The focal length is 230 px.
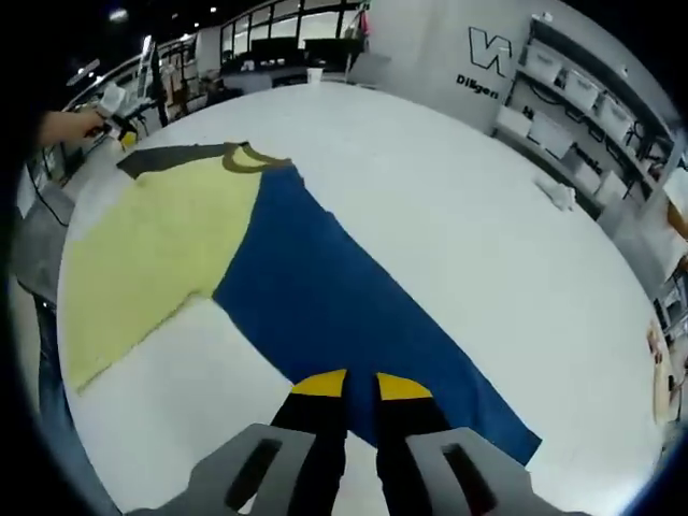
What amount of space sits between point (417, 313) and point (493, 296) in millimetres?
96

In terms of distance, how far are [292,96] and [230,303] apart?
2.475 feet

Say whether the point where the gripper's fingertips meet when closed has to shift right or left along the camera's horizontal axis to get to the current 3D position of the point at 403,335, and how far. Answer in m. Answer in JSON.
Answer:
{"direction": "right", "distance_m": 0.026}

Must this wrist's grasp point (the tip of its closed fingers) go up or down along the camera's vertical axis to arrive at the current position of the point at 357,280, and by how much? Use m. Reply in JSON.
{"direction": "up", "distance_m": 0.046}

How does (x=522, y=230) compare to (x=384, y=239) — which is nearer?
(x=384, y=239)

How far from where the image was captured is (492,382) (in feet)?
0.507

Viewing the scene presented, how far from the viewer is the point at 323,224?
0.229 m

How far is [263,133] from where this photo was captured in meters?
0.368

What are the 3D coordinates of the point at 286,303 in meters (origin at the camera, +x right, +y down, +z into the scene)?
(-0.056, 0.028, 0.174)

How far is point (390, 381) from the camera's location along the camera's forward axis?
100 millimetres

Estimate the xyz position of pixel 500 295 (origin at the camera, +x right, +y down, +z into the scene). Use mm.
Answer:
(155, 28, 211)

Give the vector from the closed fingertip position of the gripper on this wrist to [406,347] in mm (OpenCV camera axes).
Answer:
(27, 6, 39)

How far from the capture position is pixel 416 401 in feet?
0.266

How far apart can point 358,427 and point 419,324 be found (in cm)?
9.6

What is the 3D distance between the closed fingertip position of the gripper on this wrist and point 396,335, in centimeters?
4.9

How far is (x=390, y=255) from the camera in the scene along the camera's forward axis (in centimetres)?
22.2

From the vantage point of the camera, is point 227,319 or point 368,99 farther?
point 368,99

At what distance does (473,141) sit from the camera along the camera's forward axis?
0.527 metres

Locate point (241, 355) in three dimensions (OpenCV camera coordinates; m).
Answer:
(-0.087, 0.065, 0.147)

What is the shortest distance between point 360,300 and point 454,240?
0.140m

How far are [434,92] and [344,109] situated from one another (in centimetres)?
209.8

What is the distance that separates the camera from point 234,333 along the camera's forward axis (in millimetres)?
155

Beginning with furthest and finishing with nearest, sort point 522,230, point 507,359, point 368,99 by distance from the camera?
point 368,99
point 522,230
point 507,359

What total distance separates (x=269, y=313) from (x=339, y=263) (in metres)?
0.075

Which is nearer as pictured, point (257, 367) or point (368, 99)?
point (257, 367)

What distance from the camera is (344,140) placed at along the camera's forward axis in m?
0.370

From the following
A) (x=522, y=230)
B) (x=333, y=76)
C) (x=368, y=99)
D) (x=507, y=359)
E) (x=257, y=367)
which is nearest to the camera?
(x=257, y=367)
